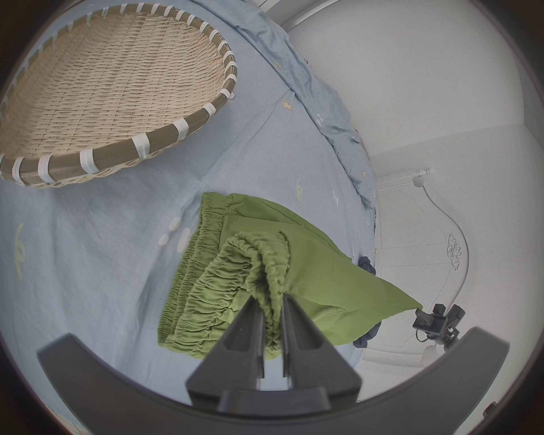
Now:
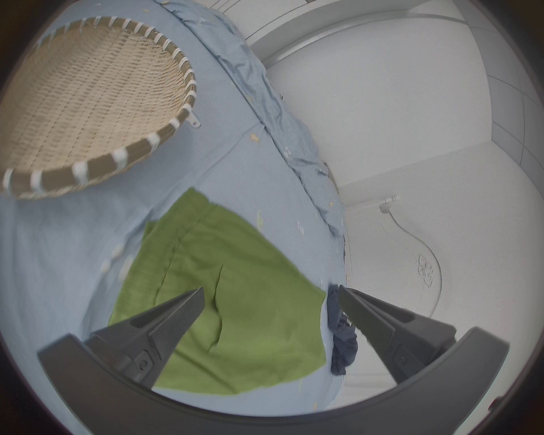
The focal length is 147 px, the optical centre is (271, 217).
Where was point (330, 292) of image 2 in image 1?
[360, 264]
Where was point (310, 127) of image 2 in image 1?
[338, 92]
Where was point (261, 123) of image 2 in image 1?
[290, 90]
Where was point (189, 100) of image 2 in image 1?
[233, 70]
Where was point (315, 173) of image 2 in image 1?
[348, 141]
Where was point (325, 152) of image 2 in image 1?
[355, 118]
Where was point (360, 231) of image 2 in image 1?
[391, 204]
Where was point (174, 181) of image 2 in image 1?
[220, 153]
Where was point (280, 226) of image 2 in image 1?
[318, 195]
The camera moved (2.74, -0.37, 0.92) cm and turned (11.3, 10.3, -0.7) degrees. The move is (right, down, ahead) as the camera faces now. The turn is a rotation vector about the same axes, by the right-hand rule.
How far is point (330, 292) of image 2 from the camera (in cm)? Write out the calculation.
Same point in image 1: (360, 264)
Lens distortion: too large to triangulate
Depth by eye ≈ 54.2 cm
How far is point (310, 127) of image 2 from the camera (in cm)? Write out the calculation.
Same point in image 1: (338, 92)
Lens distortion: too large to triangulate
Depth by eye ≈ 129.9 cm
